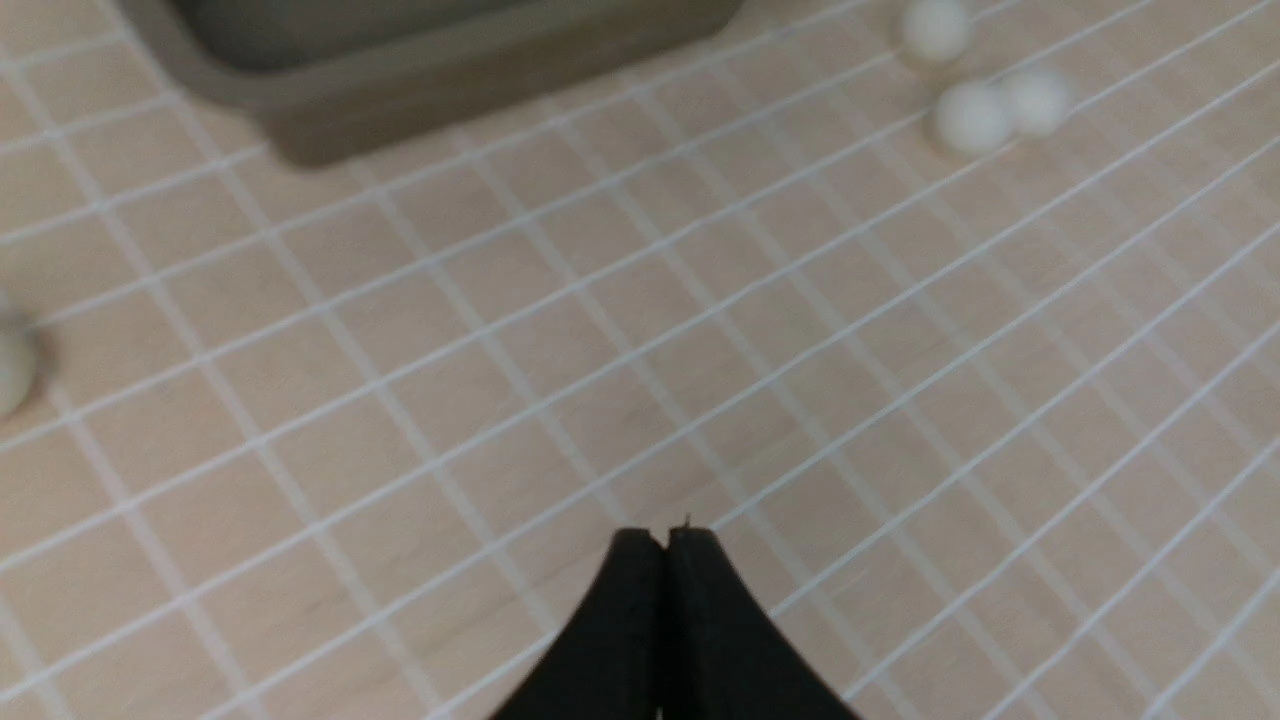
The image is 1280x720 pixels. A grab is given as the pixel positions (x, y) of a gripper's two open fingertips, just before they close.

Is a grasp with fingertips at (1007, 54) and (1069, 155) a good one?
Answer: Yes

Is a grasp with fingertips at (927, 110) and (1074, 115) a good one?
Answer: Yes

